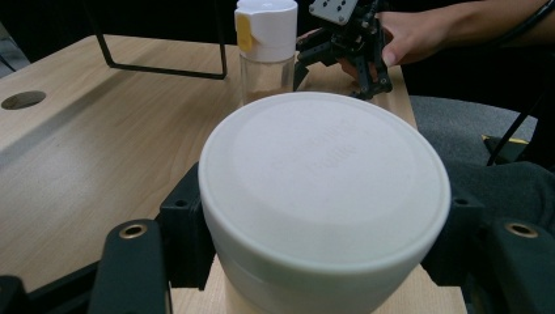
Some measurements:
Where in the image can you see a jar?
(323, 196)
